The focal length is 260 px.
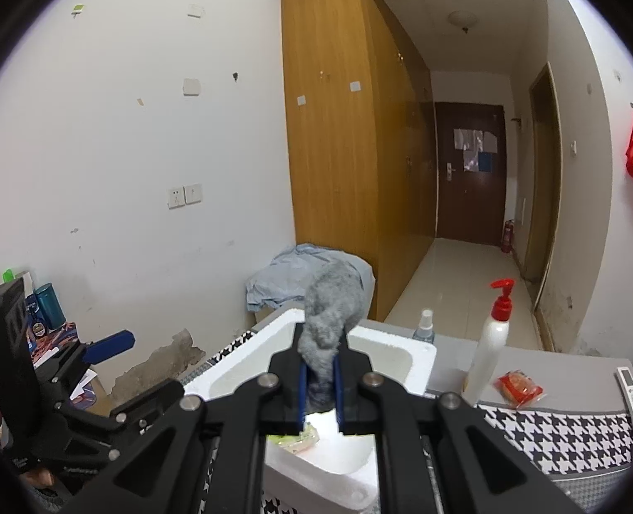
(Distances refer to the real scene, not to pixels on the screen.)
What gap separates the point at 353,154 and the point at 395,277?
0.974 meters

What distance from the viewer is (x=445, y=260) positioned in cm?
273.8

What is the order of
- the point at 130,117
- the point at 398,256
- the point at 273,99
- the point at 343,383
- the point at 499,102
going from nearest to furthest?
the point at 343,383 < the point at 130,117 < the point at 273,99 < the point at 398,256 < the point at 499,102

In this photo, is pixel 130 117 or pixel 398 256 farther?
pixel 398 256

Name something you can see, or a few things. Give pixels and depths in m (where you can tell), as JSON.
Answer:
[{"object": "remote", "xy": [630, 388]}, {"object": "grey sock", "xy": [333, 315], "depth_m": 0.097}, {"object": "white pump bottle", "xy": [490, 344], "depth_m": 0.254}, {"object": "small yellow-green packet", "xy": [306, 433]}, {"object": "red packet", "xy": [518, 388], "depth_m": 0.265}, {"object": "small spray bottle", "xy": [424, 327], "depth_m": 0.338}]

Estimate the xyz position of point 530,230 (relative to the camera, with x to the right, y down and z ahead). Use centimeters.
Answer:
(222.8, -30.1, 195.1)

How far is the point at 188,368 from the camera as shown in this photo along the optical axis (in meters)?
1.108

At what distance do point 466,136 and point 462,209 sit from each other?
107.3 centimetres

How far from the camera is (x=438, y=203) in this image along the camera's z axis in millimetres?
3395

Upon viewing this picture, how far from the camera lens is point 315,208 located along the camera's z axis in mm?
1579

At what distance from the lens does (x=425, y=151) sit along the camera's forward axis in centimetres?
244.5

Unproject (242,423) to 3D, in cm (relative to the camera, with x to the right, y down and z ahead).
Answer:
(-2.0, 4.5, 5.6)

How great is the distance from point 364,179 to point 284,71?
0.930 meters

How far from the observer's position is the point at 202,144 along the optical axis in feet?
3.399

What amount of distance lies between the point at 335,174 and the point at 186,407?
57.75 inches

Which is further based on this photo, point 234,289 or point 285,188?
point 285,188

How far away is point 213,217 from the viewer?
1171 millimetres

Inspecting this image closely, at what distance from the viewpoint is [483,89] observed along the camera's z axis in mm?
2404
